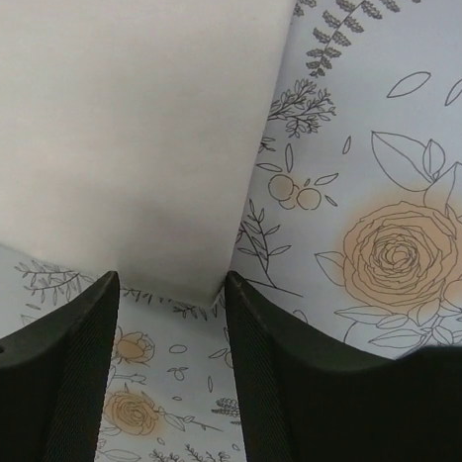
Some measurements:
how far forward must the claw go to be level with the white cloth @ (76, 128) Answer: 4.1 centimetres more.
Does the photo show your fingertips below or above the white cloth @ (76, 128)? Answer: The fingertips appear below the white cloth @ (76, 128) in the photo.
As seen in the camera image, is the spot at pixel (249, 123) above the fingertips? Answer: Yes.
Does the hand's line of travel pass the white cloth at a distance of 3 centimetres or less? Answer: no
